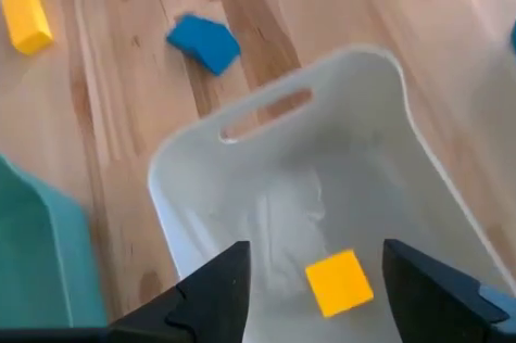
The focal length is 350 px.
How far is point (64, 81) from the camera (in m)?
0.306
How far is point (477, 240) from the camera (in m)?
0.177
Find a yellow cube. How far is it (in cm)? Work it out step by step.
Pixel: (340, 282)
Opposite edges: (328, 257), (350, 309)
Span in the image = √((350 - 328)² + (309 - 257)²) = 56 px
True span ≈ 3.2 cm
Depth = focal length × true span / span in the image = 350 × 3.2 / 56 = 20.0 cm
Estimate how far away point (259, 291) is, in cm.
23.3
